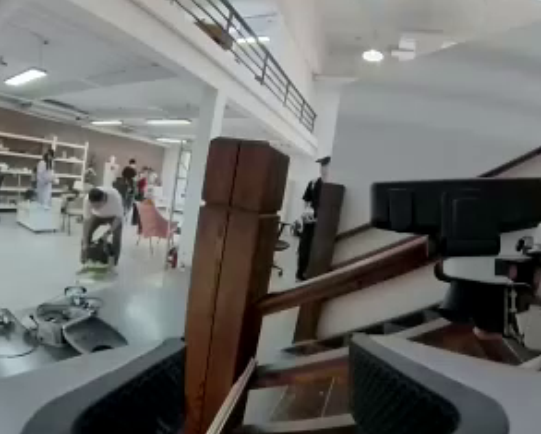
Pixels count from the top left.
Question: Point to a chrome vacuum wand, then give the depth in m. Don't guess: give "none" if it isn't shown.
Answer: none

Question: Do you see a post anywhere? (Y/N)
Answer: Y.

